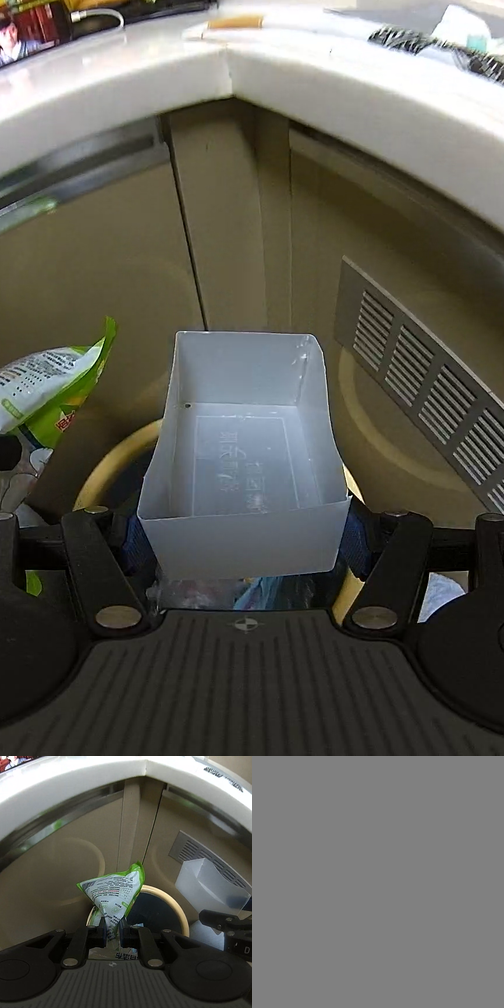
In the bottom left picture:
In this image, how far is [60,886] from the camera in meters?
0.245

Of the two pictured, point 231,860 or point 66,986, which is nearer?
point 66,986

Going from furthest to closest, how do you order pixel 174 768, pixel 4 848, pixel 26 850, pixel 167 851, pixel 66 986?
pixel 167 851 > pixel 174 768 > pixel 26 850 > pixel 4 848 > pixel 66 986

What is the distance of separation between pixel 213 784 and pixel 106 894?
0.241 metres

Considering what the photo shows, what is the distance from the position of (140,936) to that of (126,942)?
0.015 meters

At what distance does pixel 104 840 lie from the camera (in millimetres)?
280

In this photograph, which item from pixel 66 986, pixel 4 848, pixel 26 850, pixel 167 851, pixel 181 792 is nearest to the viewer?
pixel 66 986

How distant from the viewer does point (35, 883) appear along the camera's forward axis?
0.606ft

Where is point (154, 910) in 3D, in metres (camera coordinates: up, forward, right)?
(-0.098, 0.490, 0.098)

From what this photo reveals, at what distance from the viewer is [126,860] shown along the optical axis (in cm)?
44.9

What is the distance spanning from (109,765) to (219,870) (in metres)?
0.303

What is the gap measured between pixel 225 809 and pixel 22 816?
0.288 meters

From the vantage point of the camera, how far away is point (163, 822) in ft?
1.012

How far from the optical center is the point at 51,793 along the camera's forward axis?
11.7cm

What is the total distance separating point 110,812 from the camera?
23.9 centimetres

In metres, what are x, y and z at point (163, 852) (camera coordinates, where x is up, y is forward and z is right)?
(0.078, 0.370, 0.099)

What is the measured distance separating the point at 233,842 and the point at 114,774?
249 millimetres

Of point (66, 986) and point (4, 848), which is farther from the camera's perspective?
point (4, 848)

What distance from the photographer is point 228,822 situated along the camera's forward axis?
0.661 feet

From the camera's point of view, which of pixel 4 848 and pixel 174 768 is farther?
pixel 174 768

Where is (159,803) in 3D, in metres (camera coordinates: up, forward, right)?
(0.172, 0.279, 0.077)

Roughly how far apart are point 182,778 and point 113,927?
0.847ft

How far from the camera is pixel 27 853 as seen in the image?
146 millimetres
